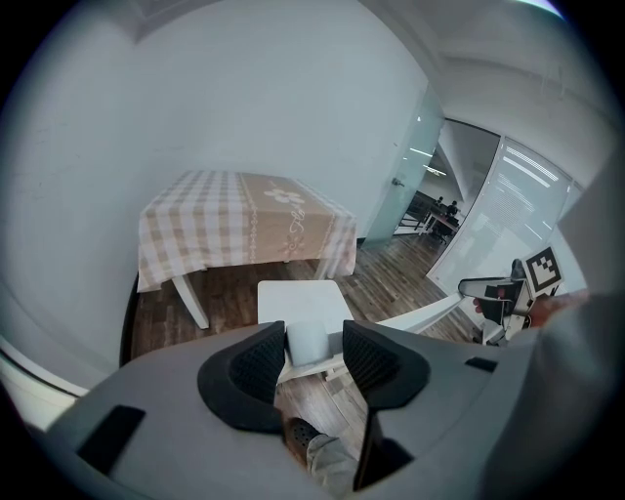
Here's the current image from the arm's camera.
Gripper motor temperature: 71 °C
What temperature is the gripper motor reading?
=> The gripper motor is reading 71 °C.
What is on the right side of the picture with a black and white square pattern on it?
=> It is a panel with a printed marker, on what looks like another handheld device.
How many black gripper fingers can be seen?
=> Two fingers
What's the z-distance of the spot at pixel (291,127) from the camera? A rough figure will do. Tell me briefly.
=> I'd say 837 mm.
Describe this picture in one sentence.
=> A gripper with black fingers is in front of a white stool in a room with a wood-look floor, a table under a checked cloth, and an open glass door.
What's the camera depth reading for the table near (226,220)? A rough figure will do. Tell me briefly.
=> 401 mm or so.
